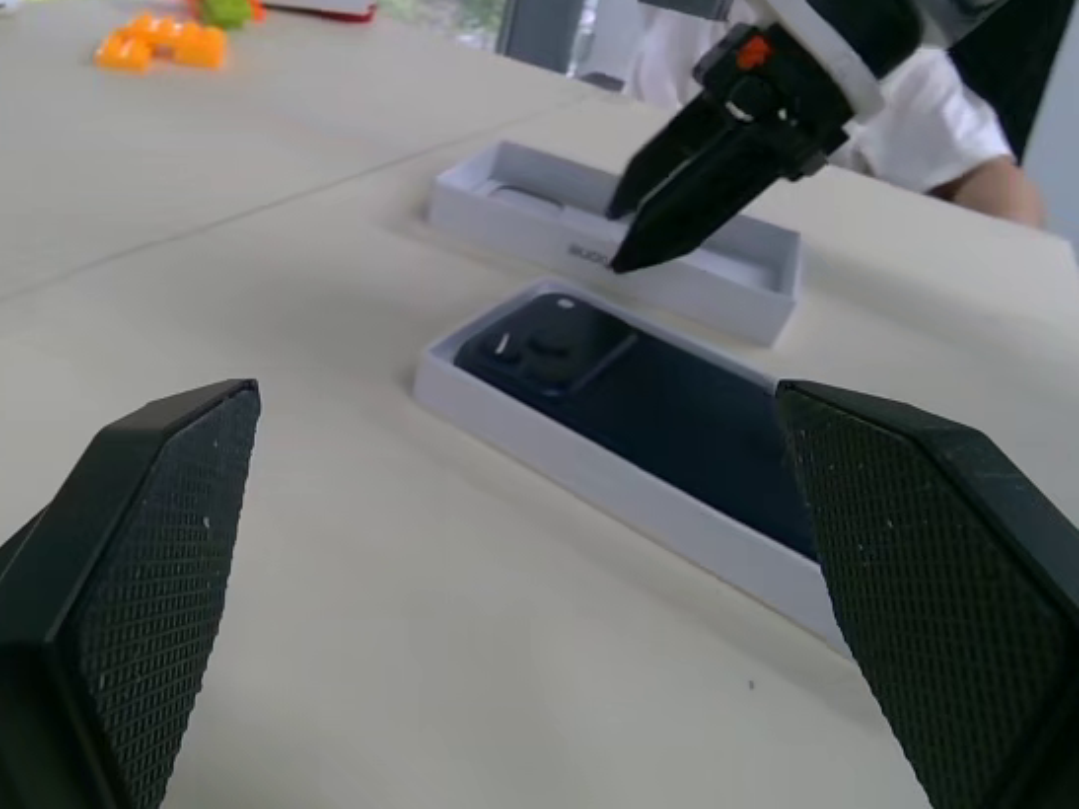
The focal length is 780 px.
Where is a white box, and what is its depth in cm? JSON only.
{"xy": [537, 221], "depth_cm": 36.8}
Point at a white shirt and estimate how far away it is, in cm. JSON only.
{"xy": [932, 133], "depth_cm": 85.8}
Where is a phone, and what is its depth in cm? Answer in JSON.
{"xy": [555, 350], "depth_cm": 27.5}
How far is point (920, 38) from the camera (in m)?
0.283
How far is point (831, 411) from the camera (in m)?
0.090
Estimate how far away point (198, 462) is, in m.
0.081
